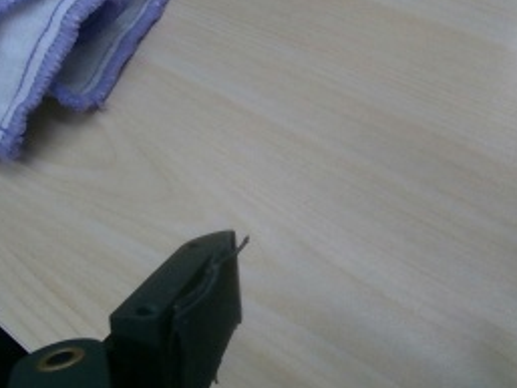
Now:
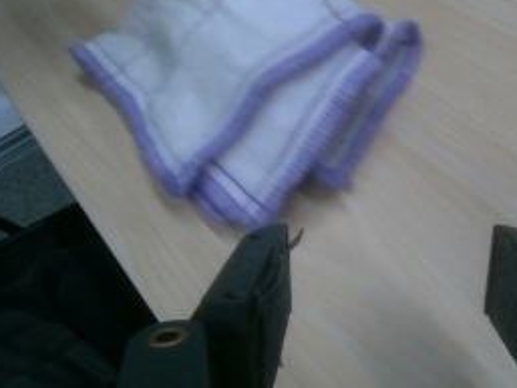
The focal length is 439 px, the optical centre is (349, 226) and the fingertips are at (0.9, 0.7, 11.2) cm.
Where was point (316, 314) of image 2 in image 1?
[82, 219]
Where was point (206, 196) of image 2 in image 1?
out of view
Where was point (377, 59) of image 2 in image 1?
out of view
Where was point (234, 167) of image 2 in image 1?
out of view
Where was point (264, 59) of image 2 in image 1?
out of view
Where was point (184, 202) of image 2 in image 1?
out of view
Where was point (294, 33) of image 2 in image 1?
out of view
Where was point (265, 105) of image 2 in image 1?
out of view
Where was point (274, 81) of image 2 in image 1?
out of view
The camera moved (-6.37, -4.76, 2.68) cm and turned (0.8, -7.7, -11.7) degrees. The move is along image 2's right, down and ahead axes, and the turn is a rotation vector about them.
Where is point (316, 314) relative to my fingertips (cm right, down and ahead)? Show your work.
In image 1: (82, 219)
Lens distortion: small
With the camera's turn undone = (82, 219) rotated by (-0.8, 7.7, 11.7) degrees = (163, 181)
Shift in x = 163 − 316 = -153 px
Pixels from centre = 163 − 349 = -186 px
Depth = (focal length × move right − pixels from centre × move ahead) / shift = (439 × (-6.37) − (-186) × 2.68) / (-153) = (-2796.43 − (-498.48)) / (-153) = -2297.95 / (-153) = 15.0 cm
Right of the camera = (x − centre x) × depth / focal length = (316 − 349) × 15.0 / 439 = -1.1 cm
Down from the camera = (y − centre y) × depth / focal length = (314 − 226) × 15.0 / 439 = 3.0 cm
From the fingertips = (right, down, depth) − fingertips = (-1.1, 3.0, 15.0) − (0.9, 0.7, 11.2) = (-2.0, 2.3, 3.8) cm
Between the fingers? no
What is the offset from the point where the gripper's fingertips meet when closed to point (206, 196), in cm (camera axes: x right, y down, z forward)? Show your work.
In image 1: out of view, so can't triangulate
Depth by eye ≈ 15.6 cm
Right of the camera = (x − centre x) × depth / focal length = (206 − 349) × 15.6 / 439 = -5.1 cm
Down from the camera = (y − centre y) × depth / focal length = (196 − 226) × 15.6 / 439 = -1.1 cm
From the fingertips = (right, down, depth) − fingertips = (-5.1, -1.1, 15.6) − (0.9, 0.7, 11.2) = (-6.0, -1.8, 4.4) cm
Between the fingers? no
